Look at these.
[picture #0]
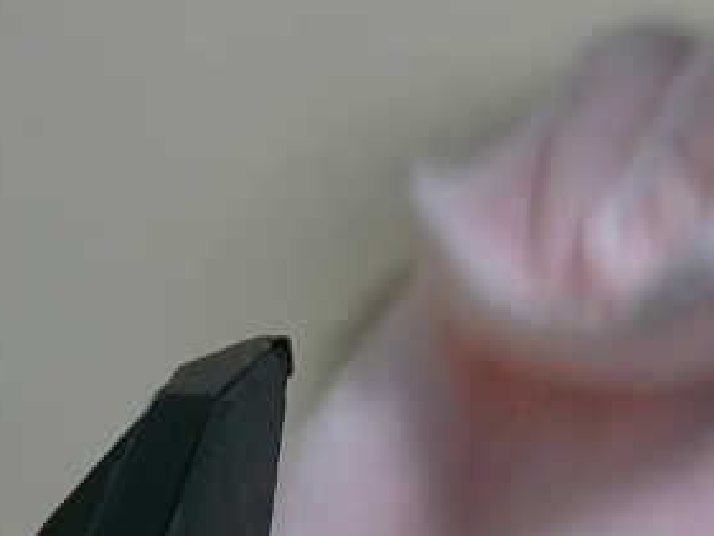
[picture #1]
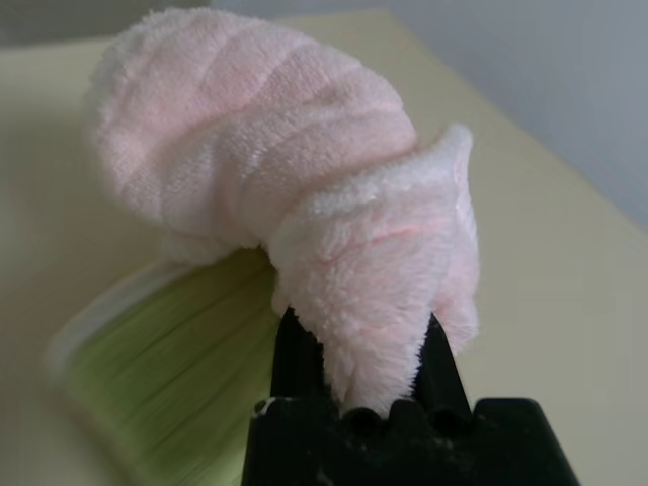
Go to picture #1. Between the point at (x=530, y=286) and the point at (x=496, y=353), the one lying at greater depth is the point at (x=530, y=286).
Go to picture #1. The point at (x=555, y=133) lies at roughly 0.724 meters from the camera.
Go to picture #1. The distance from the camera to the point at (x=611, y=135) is 0.674 meters.
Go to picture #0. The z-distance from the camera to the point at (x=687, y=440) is 0.227 meters.
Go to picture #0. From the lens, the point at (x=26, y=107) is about 0.418 meters away.
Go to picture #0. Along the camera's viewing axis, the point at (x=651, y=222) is 0.283 meters out.
